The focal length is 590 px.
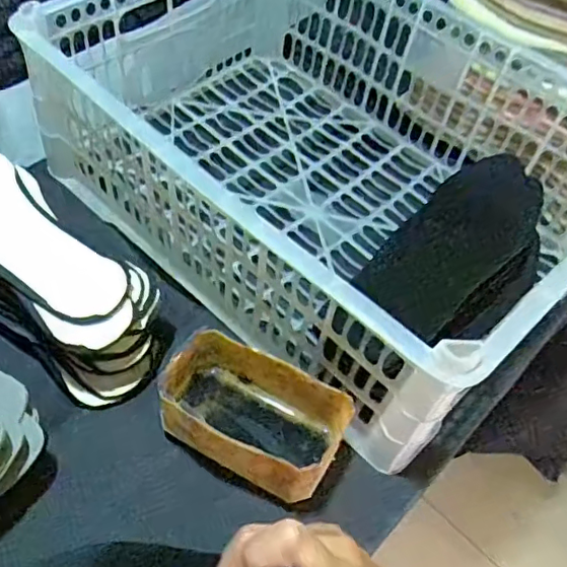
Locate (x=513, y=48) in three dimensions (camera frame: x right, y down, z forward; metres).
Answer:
(0.184, -0.186, 0.524)

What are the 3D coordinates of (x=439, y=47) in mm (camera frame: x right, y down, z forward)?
(136, -204, 565)

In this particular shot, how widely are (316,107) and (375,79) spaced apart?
6.8 centimetres

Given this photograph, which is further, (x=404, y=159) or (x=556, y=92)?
(x=404, y=159)

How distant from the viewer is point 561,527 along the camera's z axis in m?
1.346

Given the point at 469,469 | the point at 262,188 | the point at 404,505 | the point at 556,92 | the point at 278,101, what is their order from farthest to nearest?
the point at 469,469 > the point at 278,101 > the point at 262,188 > the point at 556,92 > the point at 404,505

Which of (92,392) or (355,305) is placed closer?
(355,305)

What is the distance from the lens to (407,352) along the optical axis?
33.0cm

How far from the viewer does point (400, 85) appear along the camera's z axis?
616 mm

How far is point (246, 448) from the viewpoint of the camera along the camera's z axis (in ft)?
1.172

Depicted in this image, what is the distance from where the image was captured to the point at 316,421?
1.382 feet

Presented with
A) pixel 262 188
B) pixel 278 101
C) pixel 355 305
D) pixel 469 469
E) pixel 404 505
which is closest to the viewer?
pixel 355 305

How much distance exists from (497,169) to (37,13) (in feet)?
1.273

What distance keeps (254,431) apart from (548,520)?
120.1 centimetres

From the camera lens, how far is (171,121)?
2.054 ft

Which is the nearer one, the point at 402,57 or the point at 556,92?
the point at 556,92

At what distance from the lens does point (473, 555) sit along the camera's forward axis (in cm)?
124.9

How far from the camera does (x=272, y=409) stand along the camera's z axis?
17.32 inches

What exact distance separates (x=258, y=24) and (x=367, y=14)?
0.142m

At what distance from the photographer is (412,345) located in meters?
0.331

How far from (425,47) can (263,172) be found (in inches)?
7.12

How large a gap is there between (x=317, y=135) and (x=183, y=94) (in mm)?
149

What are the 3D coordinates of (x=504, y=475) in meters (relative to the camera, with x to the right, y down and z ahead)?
(0.528, 0.462, 1.398)
